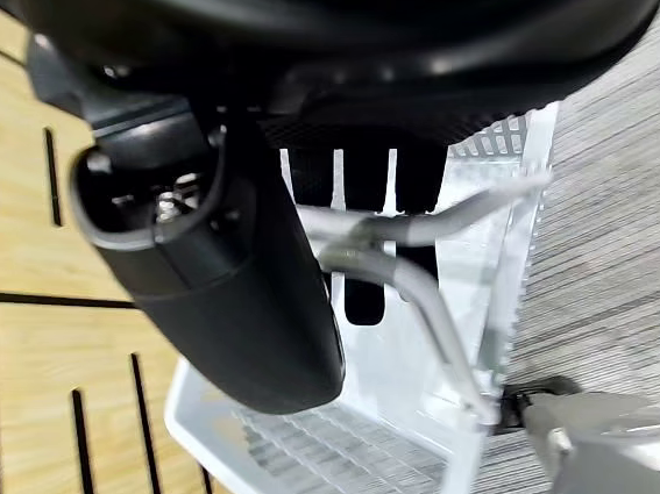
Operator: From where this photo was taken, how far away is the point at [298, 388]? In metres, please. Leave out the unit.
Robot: 0.082
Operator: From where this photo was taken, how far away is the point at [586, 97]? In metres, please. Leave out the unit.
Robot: 0.600
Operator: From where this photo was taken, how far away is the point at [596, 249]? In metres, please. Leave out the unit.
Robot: 0.543
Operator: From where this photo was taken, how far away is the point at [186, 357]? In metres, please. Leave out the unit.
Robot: 0.072
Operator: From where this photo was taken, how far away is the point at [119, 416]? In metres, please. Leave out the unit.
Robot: 0.486
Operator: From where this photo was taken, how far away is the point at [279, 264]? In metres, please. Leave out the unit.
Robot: 0.063
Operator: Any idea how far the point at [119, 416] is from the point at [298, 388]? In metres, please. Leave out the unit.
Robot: 0.535
